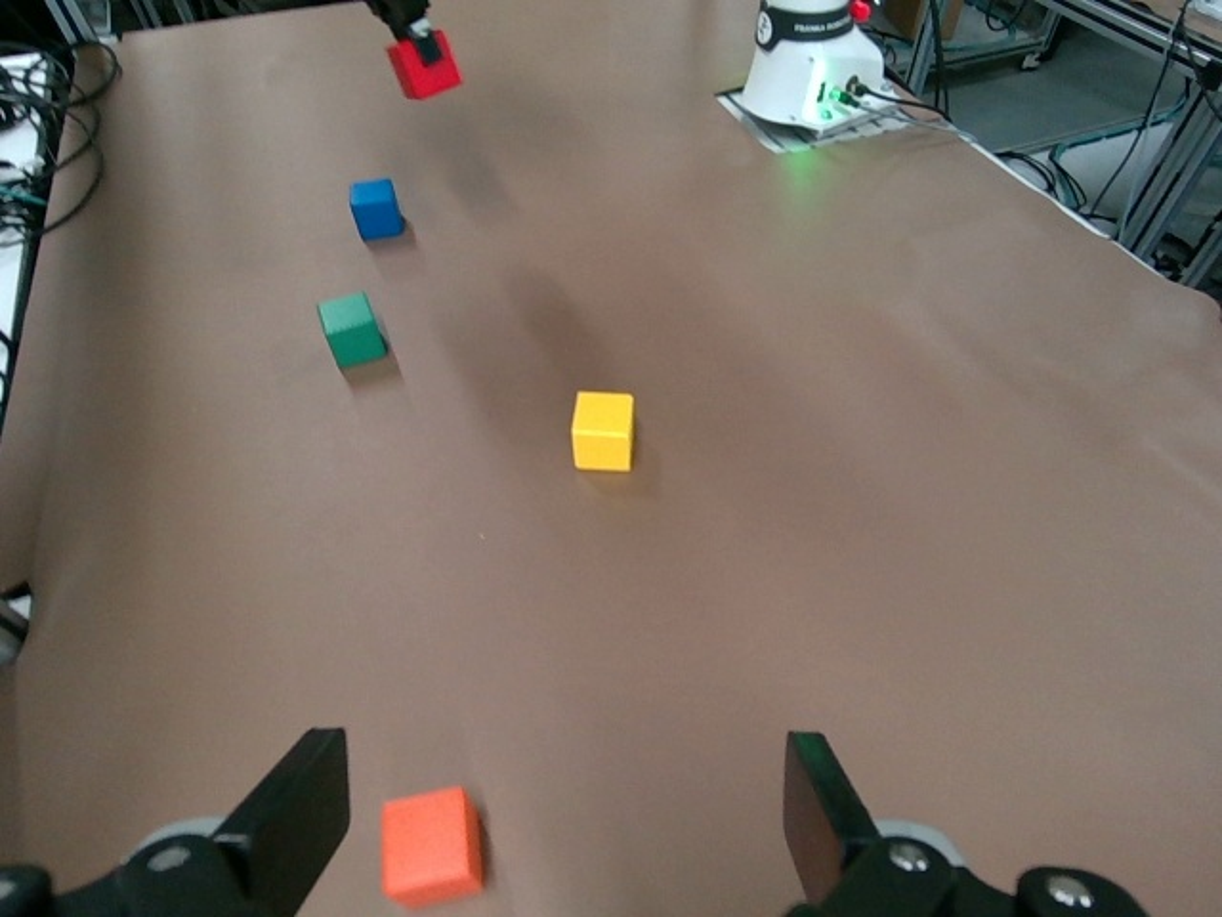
[request] In a swap of the blue cube at pixel (375, 205) and the yellow cube at pixel (604, 411), is the blue cube at pixel (375, 205)'s trip across the image toward the right or left? Return JSON.
[reply] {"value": "right"}
[request] Would sliding the yellow cube at pixel (604, 411) rightward in the image start closing the horizontal gap to the blue cube at pixel (375, 205)? Return JSON.
[reply] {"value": "no"}
[request] Suppose the red block at pixel (422, 81) and a cup placed at the exact middle of the image trade positions. Which way does the red block at pixel (422, 81) travel, right or left? Return JSON.
[reply] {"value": "right"}
